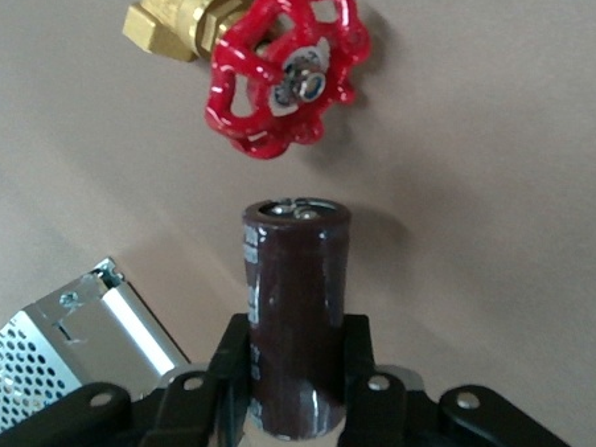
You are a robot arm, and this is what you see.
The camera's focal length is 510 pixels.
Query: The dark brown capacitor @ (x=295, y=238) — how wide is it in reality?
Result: Close to 25 millimetres.
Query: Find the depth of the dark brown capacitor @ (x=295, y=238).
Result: Roughly 132 millimetres from the viewpoint.
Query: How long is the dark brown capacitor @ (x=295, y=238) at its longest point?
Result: 66 millimetres, roughly.
